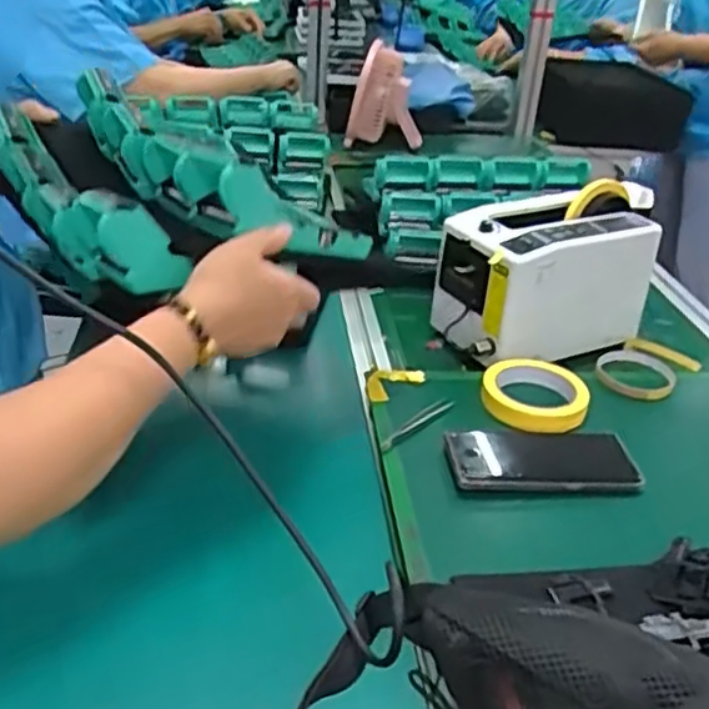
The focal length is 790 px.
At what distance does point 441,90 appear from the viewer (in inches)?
70.18

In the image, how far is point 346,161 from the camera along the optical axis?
1.604 meters

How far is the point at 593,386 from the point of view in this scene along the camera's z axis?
85.9 cm

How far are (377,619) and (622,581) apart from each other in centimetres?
21.7

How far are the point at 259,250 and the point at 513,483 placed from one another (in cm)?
28.4

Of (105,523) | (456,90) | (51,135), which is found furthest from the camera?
(456,90)

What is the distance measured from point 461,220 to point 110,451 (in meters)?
0.530

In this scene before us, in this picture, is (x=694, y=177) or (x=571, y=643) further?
(x=694, y=177)

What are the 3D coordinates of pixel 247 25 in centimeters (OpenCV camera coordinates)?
(-35.9, -110.7, 265.2)

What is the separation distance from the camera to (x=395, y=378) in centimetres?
82.0

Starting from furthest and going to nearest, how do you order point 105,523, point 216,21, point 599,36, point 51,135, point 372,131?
point 216,21 > point 599,36 > point 372,131 > point 51,135 > point 105,523

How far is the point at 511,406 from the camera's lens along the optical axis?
76.9 cm

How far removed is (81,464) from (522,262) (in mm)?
492

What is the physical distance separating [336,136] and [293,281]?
1.091 m

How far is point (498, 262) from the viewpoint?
0.816 metres

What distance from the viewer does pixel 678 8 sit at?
6.293 feet

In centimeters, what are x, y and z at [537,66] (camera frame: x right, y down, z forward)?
(40.1, -63.0, 172.4)

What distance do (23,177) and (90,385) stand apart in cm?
26.8

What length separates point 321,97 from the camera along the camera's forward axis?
1740mm

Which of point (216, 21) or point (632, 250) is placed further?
point (216, 21)

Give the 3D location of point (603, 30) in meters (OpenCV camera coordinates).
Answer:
(0.699, -0.910, 2.208)

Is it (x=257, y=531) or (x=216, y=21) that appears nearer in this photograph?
(x=257, y=531)

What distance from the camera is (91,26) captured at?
1484 mm
